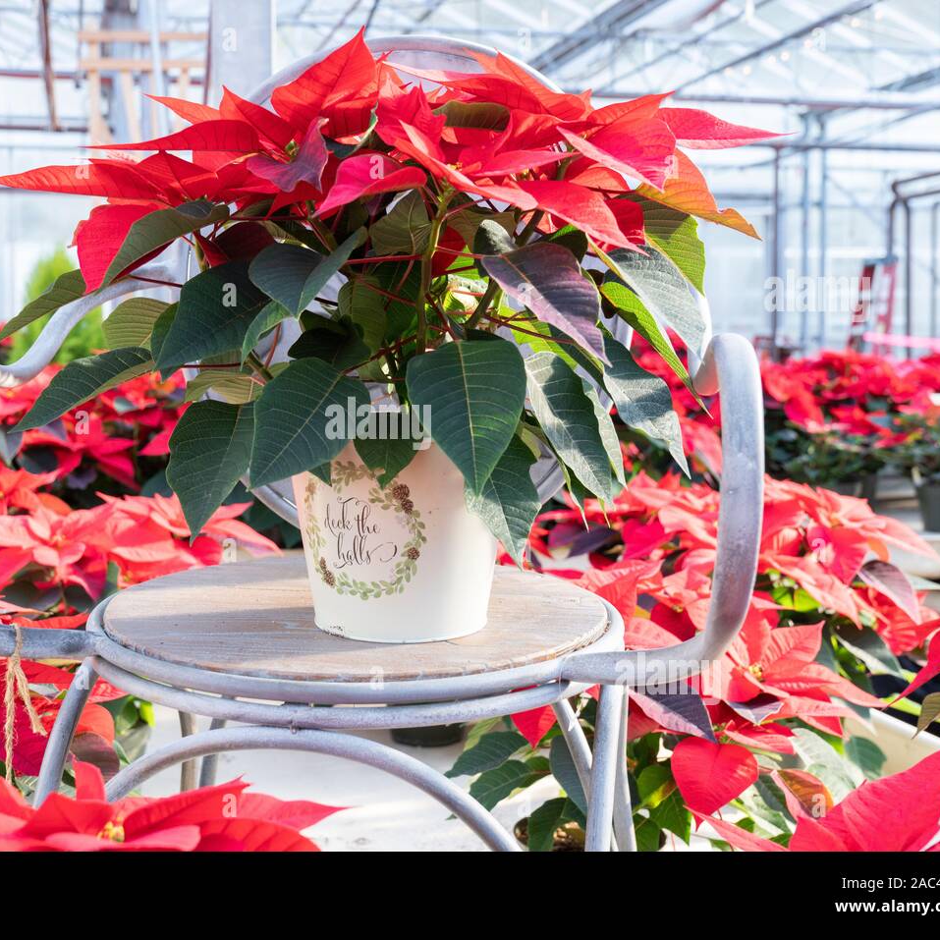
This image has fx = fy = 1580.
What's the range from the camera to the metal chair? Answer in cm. Maybe 112.1cm.
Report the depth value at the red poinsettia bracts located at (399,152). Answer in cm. Looks like 113.7cm.
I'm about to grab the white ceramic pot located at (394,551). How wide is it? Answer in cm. It's about 16.0cm across.
